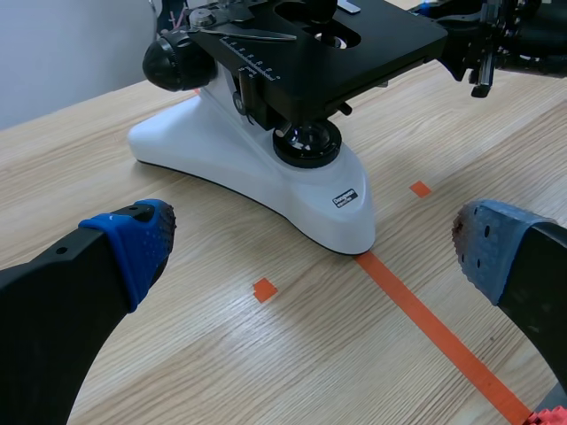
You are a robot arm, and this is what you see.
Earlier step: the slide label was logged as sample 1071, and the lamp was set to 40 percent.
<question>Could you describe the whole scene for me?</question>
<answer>A microscope with a white base and a black stage stands on a light wood-grain surface marked with orange tape. Two dark gripper fingers with blue tips reach in from the left and right sides. Another dark mechanical device is partly visible at the upper right.</answer>
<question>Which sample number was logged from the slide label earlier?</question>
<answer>Sample 1071</answer>
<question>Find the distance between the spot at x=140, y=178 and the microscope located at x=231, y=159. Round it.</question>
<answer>13 centimetres</answer>
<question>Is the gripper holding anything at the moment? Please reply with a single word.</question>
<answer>No</answer>
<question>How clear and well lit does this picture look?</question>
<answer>The scene is brightly and evenly lit, and most of it looks reasonably sharp.</answer>
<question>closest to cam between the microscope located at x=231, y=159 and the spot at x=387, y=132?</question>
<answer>the microscope located at x=231, y=159</answer>
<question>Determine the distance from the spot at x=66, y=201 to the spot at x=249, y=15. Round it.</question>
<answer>28 centimetres</answer>
